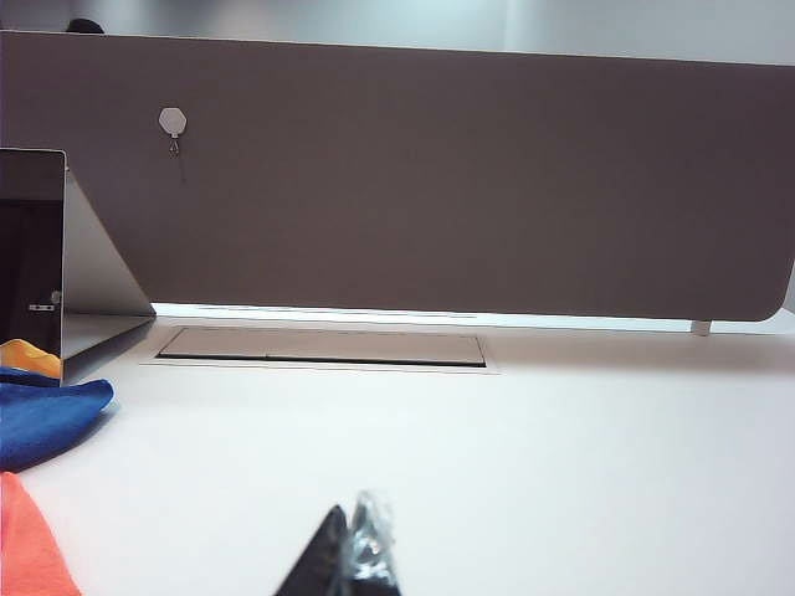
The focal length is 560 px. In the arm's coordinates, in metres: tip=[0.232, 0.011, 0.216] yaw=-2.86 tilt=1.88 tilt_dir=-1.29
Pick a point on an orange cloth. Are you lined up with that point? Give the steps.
Orange cloth: pixel (34, 570)
Where the gripper would land if it went straight down: below the picture
Error right in the picture: about -0.195 m
Error up in the picture: about 0.180 m
Picture right, in the arm's axes = (cos(yaw), sin(yaw)) = (cos(-2.86), sin(-2.86)) = (-0.961, -0.278)
Picture up, in the arm's axes = (-sin(yaw), cos(yaw)) = (0.278, -0.961)
Move = error right * picture right + error up * picture up = -0.195 * (-0.961, -0.278) + 0.180 * (0.278, -0.961) = (0.237, -0.119) m
Goal = tip + move = (0.232, 0.011) + (0.237, -0.119) = (0.469, -0.108) m
Distance to move = sqrt(0.237^2 + (-0.119)^2) = 0.265 m
Lined up (within 0.02 m)? 0.265 >= 0.02, so no
